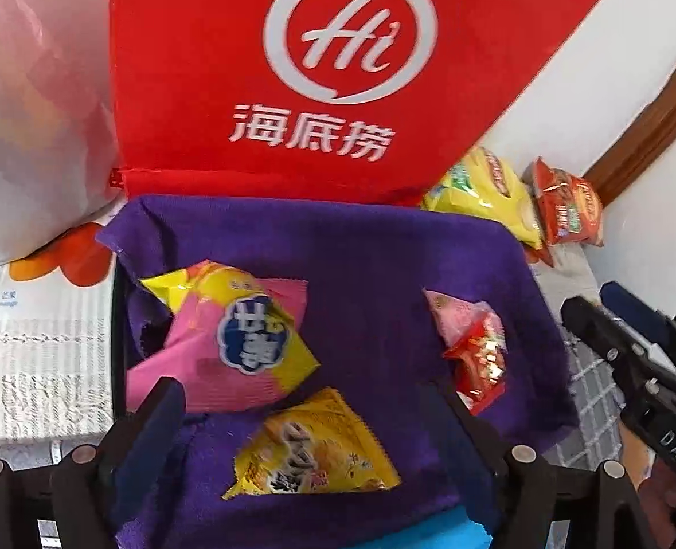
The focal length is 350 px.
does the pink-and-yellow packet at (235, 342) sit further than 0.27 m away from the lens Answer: nope
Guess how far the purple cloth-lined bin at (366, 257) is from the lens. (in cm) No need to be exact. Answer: Maybe 27 cm.
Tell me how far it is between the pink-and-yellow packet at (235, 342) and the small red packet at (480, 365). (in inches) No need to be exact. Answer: Straight line: 7 in.
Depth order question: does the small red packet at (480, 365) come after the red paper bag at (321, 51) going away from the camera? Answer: yep
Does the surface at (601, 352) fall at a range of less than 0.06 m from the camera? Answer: nope
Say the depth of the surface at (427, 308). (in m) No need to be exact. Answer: Somewhere near 0.27 m.
